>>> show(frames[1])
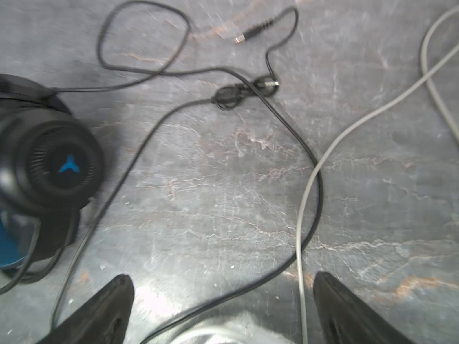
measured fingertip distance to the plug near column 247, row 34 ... 24.1 cm
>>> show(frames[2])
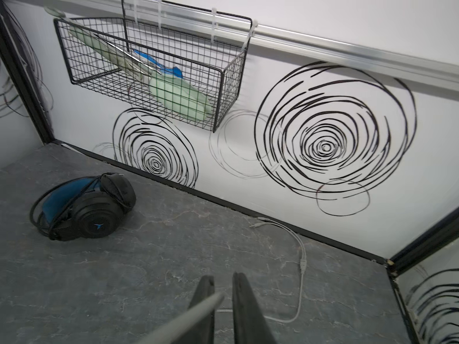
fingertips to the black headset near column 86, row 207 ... 42.3 cm
